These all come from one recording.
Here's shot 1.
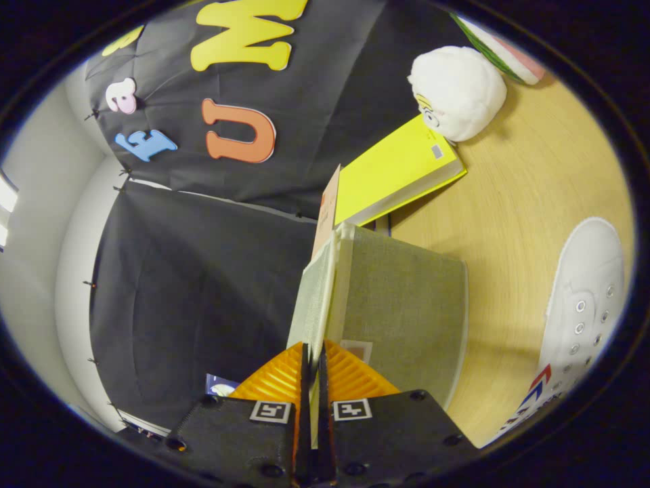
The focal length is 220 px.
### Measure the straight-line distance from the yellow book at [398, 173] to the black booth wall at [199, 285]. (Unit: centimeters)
100.3 centimeters.

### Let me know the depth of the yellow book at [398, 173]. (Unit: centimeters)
35.1 centimeters.

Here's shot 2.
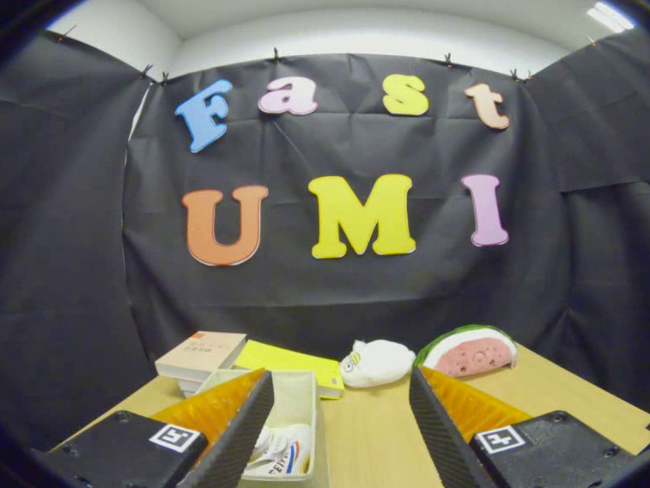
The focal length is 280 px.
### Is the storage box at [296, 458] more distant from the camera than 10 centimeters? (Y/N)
Y.

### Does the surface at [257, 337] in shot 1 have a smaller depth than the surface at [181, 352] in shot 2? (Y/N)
N.

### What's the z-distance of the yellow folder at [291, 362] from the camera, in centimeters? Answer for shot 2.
62.0 centimeters.

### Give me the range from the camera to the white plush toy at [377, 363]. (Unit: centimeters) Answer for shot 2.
58.0 centimeters.

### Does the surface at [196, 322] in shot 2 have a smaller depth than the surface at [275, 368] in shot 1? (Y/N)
N.

